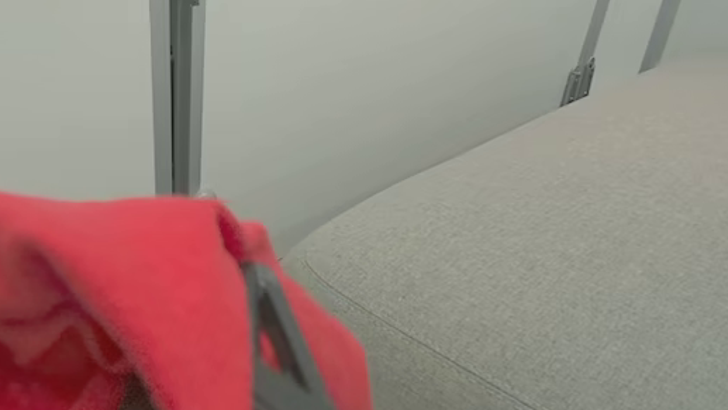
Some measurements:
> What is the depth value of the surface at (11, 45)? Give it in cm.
55.6cm
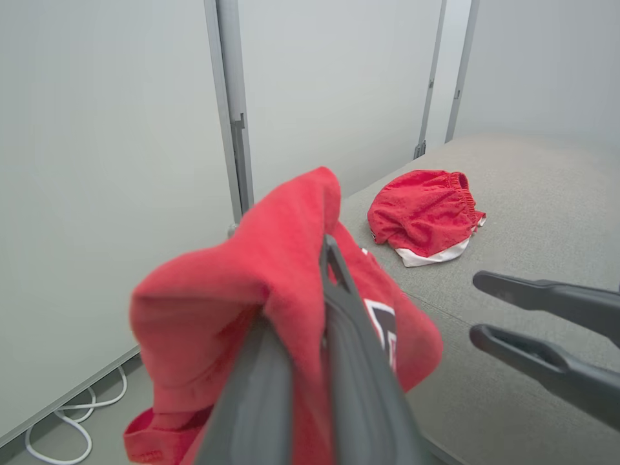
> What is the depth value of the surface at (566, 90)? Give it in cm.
106.9cm
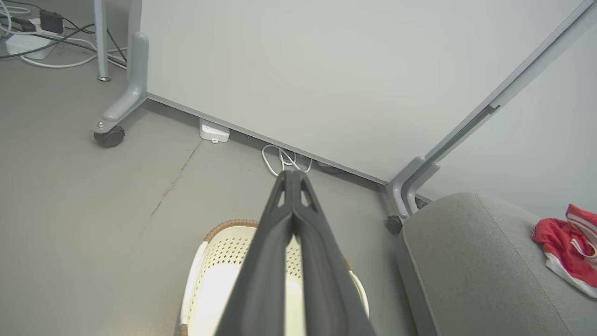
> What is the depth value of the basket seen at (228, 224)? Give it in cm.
40.3cm
